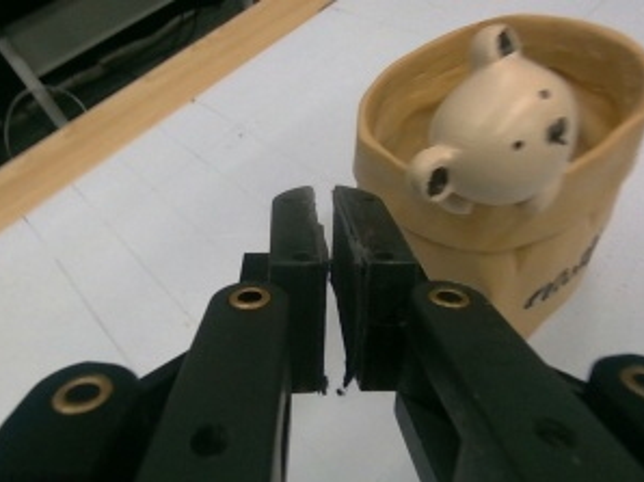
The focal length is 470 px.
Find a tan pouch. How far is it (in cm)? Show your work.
Pixel: (515, 253)
Opposite edges: (368, 91), (612, 202)
Size in pixels = sqrt((612 - 368)^2 + (202 - 91)^2) = 268 px
Actual size ≈ 7.0 cm
Distance from the camera = focal length * actual size / size in pixels = 470 * 7.0 / 268 = 12.3 cm
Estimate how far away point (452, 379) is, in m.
0.062
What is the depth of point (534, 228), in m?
0.108
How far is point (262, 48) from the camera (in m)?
0.336
